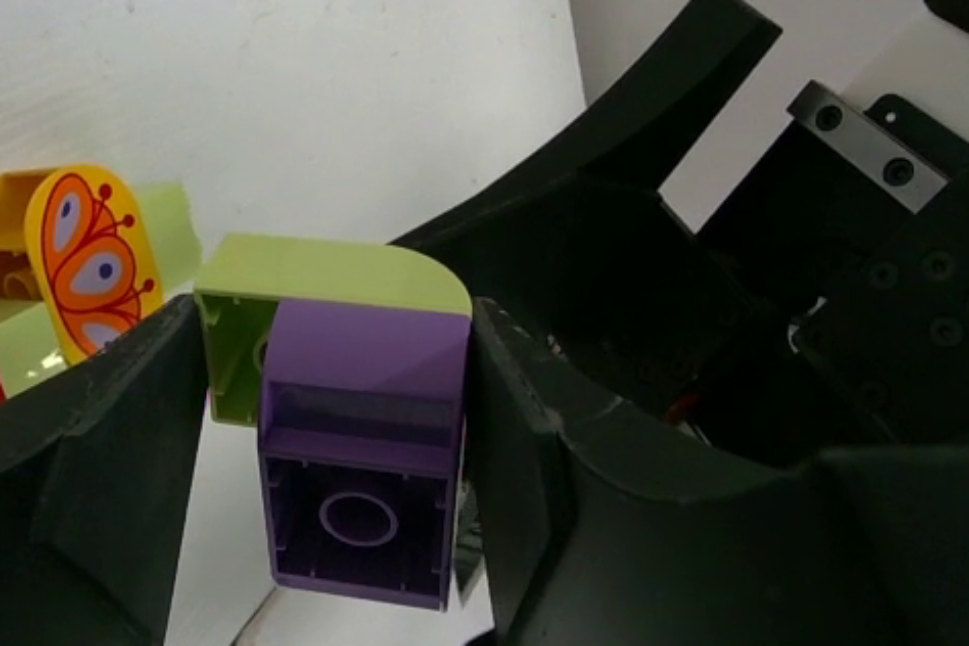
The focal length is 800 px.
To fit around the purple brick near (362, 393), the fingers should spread 3.1 cm.
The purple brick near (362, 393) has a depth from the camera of 12.4 cm.
